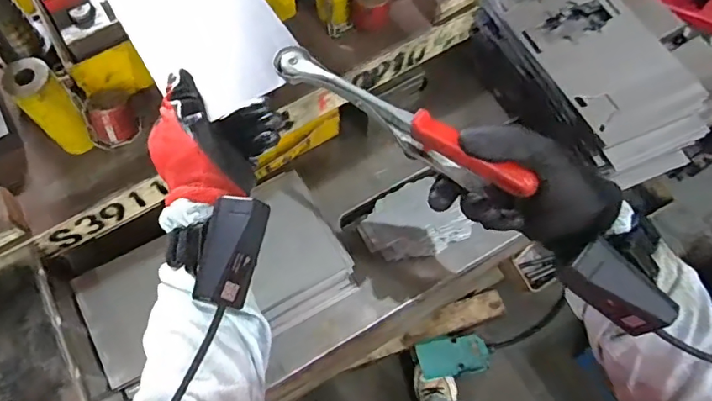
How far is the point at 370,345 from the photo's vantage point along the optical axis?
1343 mm

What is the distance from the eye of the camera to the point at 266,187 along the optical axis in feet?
1.862

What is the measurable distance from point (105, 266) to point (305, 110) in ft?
0.873

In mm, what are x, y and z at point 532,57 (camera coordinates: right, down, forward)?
(206, -167, 612)

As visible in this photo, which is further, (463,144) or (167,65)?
(167,65)

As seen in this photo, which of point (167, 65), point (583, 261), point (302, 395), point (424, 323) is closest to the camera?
point (583, 261)

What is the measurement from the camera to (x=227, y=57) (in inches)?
17.09

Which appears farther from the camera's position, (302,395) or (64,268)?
(302,395)

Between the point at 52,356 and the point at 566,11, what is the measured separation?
67.5 centimetres

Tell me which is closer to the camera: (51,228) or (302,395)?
(51,228)

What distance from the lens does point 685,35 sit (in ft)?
3.721

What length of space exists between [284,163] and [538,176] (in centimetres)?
33.9

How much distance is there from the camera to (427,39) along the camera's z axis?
56.3 centimetres

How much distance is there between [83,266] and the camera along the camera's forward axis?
1.860ft

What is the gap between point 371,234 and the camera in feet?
1.862

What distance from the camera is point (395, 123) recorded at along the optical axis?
37.7 cm

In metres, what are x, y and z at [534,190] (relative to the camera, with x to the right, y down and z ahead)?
(0.114, -0.006, 0.333)

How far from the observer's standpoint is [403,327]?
1.373 m

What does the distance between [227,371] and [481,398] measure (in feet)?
3.888

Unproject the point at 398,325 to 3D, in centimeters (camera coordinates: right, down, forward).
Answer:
(11.5, 34.5, 137.5)

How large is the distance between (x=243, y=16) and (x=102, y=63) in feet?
0.471

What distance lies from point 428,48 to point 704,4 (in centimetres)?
83.6

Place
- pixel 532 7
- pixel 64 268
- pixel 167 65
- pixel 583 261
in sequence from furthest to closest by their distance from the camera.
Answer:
pixel 532 7 > pixel 64 268 > pixel 167 65 > pixel 583 261
